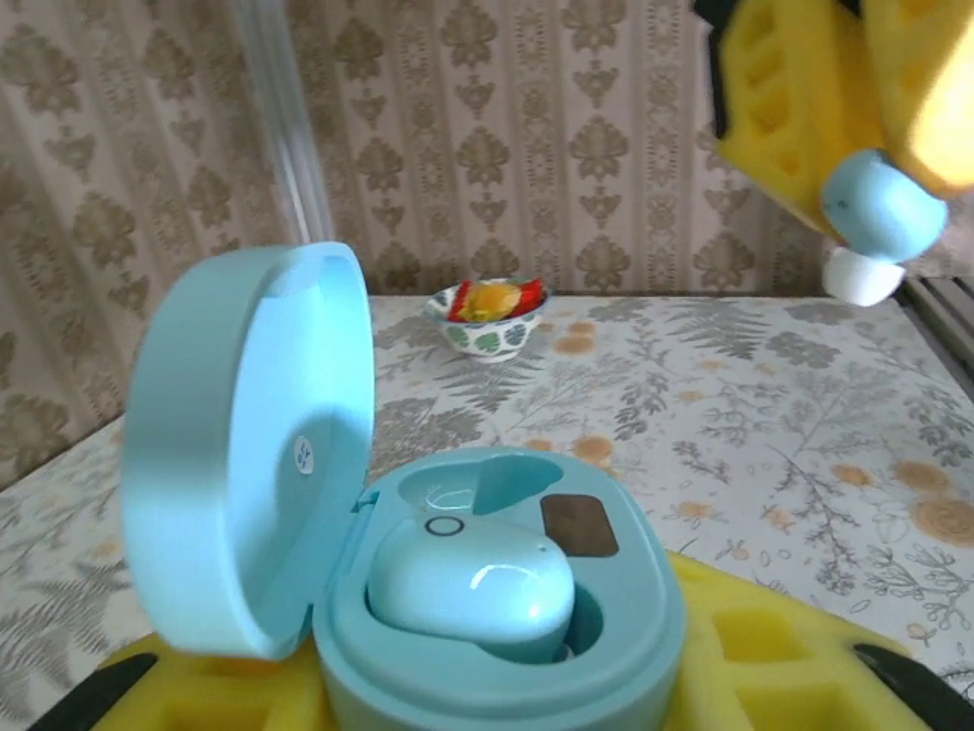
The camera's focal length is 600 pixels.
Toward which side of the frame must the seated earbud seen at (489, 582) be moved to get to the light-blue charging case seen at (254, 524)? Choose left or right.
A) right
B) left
B
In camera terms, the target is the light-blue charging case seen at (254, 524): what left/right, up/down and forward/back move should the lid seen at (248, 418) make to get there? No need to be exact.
0 cm right, then 1 cm down, then 0 cm back
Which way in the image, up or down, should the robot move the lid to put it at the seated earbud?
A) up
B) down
B
